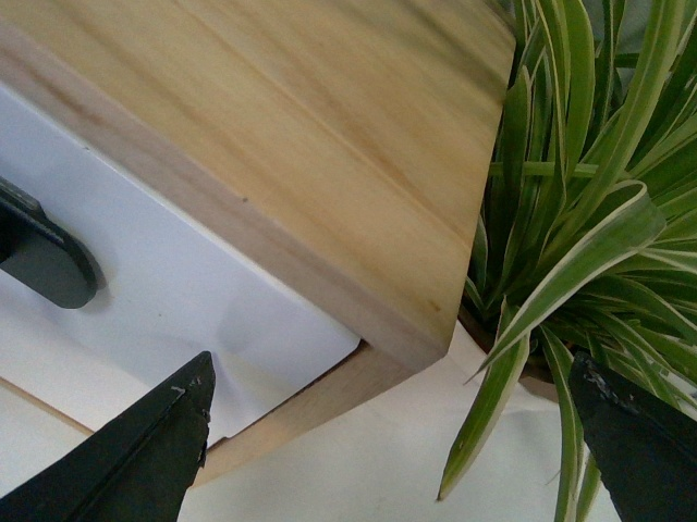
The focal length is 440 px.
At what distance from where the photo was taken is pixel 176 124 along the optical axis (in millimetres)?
74

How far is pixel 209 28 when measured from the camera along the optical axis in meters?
0.09

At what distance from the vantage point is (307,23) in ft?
0.39

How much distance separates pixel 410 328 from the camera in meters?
0.08

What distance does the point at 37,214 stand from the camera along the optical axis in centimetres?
9.1

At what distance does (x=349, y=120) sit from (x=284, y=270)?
0.146 ft

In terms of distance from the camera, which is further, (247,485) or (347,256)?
(247,485)

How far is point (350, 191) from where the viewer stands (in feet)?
0.29

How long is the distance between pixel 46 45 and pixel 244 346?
68mm

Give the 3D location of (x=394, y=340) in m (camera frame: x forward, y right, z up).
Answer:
(0.082, 0.009, -0.014)

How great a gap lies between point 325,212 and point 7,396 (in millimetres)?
224

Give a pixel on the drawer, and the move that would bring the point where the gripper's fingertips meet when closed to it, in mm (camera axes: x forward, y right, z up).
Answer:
[164, 295], offset (-2, -50, 16)

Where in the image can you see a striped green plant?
(588, 218)

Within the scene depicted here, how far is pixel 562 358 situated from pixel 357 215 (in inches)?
5.34

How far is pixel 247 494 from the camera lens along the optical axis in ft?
0.81

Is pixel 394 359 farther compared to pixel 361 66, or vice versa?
pixel 361 66

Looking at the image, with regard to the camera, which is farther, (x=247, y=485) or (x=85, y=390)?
(x=247, y=485)

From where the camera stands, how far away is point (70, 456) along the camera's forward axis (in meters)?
0.07

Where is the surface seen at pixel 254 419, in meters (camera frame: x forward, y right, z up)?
(0.127, -0.028, -0.045)
